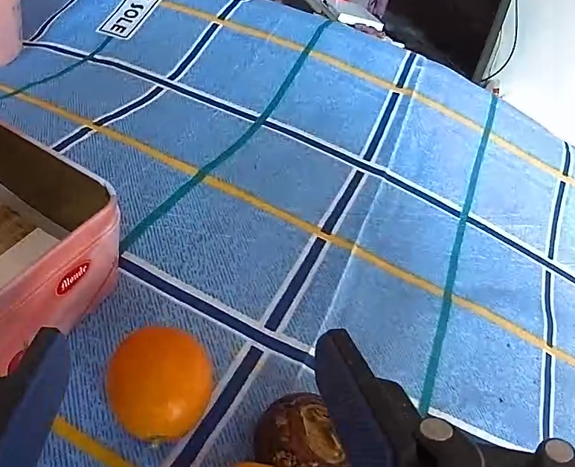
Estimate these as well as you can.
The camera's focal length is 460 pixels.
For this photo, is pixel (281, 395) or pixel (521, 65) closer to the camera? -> pixel (281, 395)
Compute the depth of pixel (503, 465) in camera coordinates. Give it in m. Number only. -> 0.074
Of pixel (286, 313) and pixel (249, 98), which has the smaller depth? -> pixel (286, 313)
